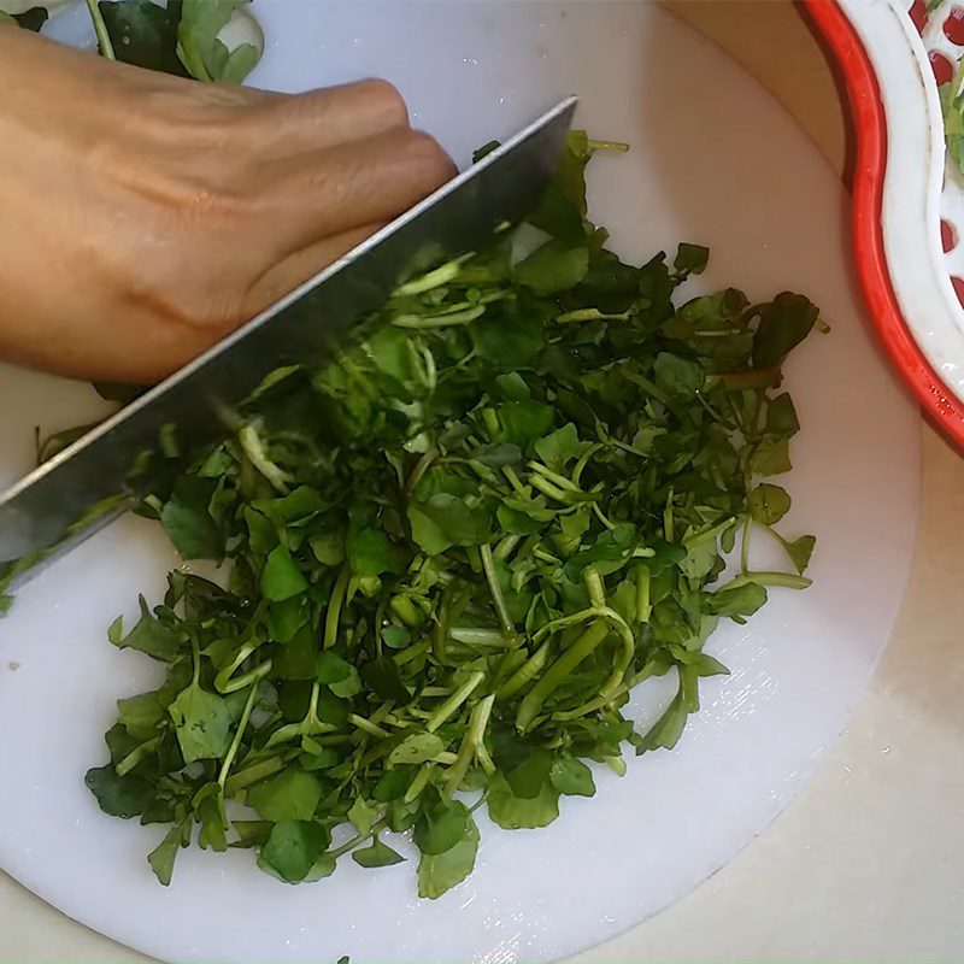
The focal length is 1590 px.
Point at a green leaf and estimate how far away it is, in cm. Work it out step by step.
Position in the image: (201, 723)
Opposite edges: (192, 683), (209, 758)
Apparent size = √((209 − 192)² + (758 − 683)²) = 77 px
True size ≈ 2.4 cm
Distance = focal length × true size ÷ apparent size = 1590 × 2.4 ÷ 77 = 49.6 cm
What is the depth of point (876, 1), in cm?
45.0
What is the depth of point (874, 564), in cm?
53.3
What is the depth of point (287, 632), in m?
0.491
